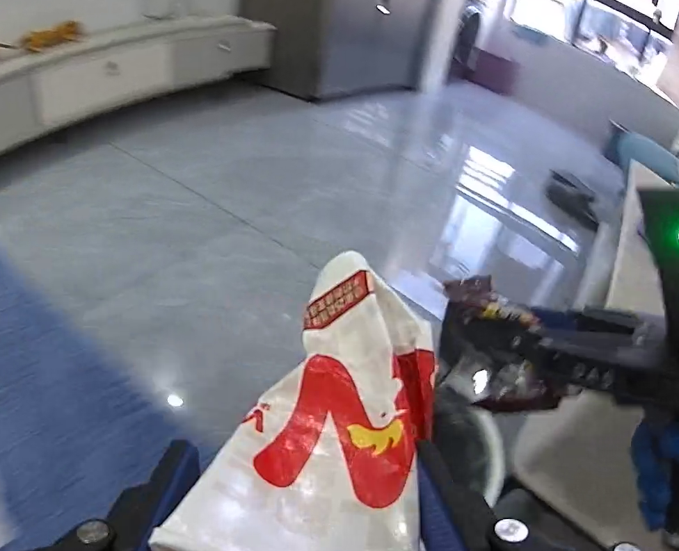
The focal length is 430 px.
How far back from the lens is the carpet at (44, 356)? 0.22 m
Say the depth of point (403, 176). 1.56 m
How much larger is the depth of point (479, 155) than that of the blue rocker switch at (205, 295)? not in the image
i need the depth for point (94, 189) 1.19 m
Point to a paper bag. (323, 481)
